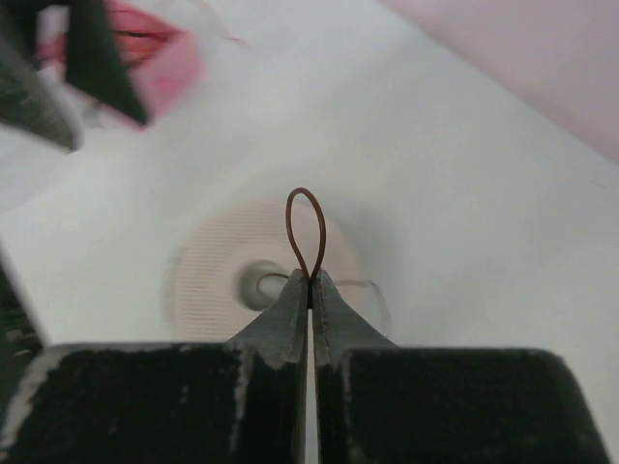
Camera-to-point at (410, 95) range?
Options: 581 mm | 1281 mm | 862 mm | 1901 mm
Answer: 581 mm
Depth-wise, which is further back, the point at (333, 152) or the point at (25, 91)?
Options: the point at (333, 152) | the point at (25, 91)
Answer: the point at (333, 152)
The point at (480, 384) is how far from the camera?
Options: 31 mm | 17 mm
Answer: 31 mm
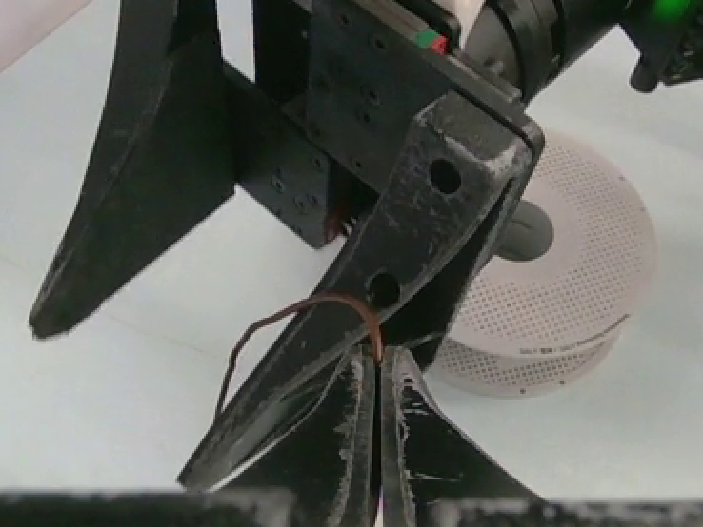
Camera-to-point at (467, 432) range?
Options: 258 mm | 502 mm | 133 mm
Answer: 502 mm
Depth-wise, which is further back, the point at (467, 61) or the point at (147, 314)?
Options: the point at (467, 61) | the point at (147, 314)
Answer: the point at (147, 314)
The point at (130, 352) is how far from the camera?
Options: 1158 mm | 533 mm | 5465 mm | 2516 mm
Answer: 533 mm
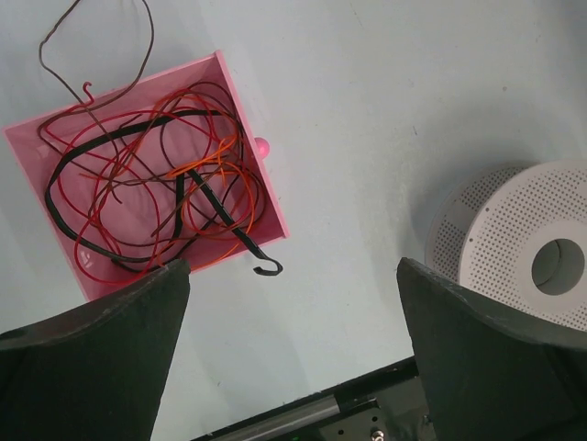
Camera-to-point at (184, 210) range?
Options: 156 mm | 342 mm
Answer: 342 mm
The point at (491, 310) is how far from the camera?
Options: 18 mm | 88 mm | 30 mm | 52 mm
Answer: 88 mm
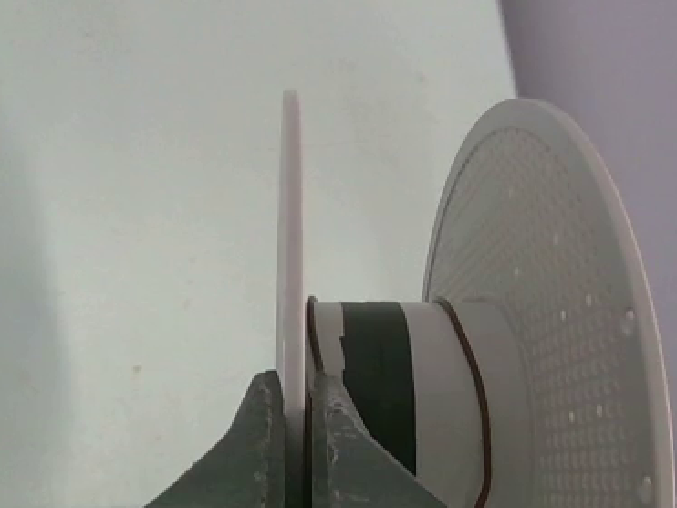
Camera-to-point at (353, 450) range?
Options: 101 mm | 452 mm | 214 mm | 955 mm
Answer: 101 mm
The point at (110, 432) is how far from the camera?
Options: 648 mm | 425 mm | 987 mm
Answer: 425 mm
